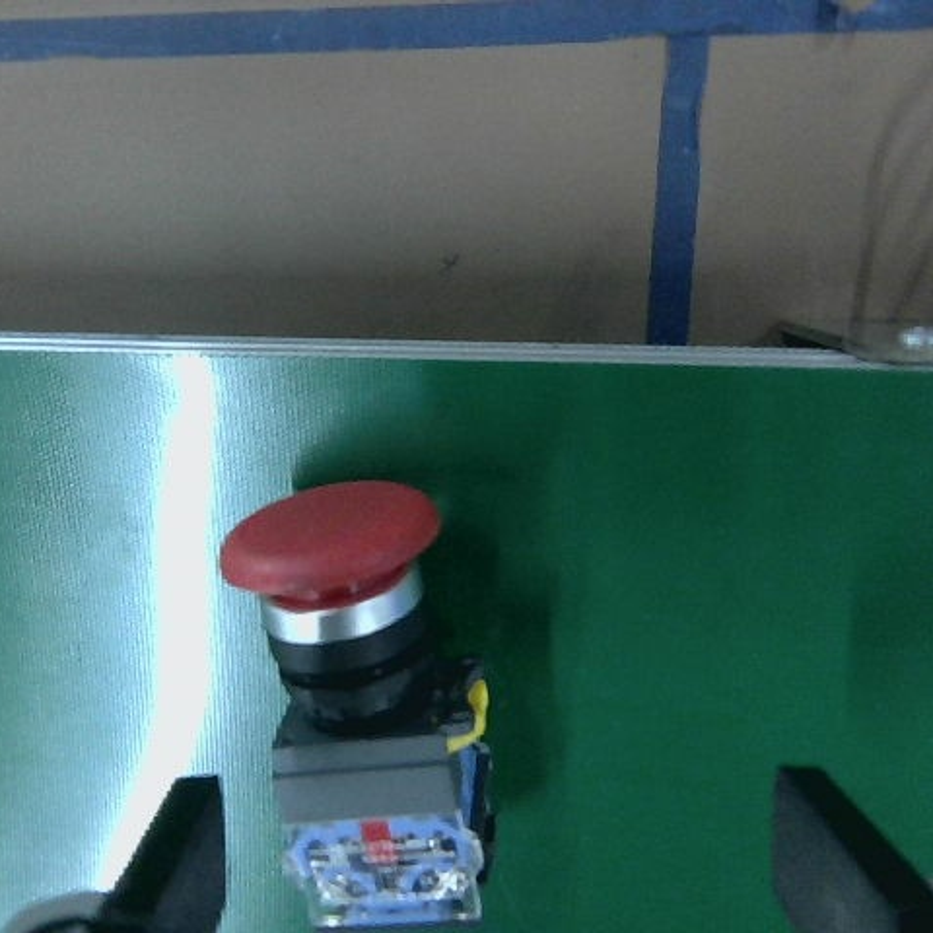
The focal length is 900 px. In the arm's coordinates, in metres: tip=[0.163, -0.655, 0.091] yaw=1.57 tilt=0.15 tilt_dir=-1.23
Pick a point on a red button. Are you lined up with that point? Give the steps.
Red button: at (329, 545)
Spot straight below the gripper: (492, 788)
Offset right in the picture ≈ -0.026 m
Offset up in the picture ≈ 0.047 m
Picture right, in the arm's axes = (cos(yaw), sin(yaw)) = (cos(1.57), sin(1.57)) = (0.001, 1.000)
Picture up, in the arm's axes = (-sin(yaw), cos(yaw)) = (-1.000, 0.001)
Move = offset right × picture right + offset up × picture up = -0.026 × (0.001, 1.000) + 0.047 × (-1.000, 0.001) = (-0.047, -0.026) m
Goal = tip + move = (0.163, -0.655) + (-0.047, -0.026) = (0.116, -0.681) m
Length of the move = √((-0.047)² + (-0.026)²) = 0.054 m
Lined up (within 0.02 m)? 0.054 ≥ 0.02, so no
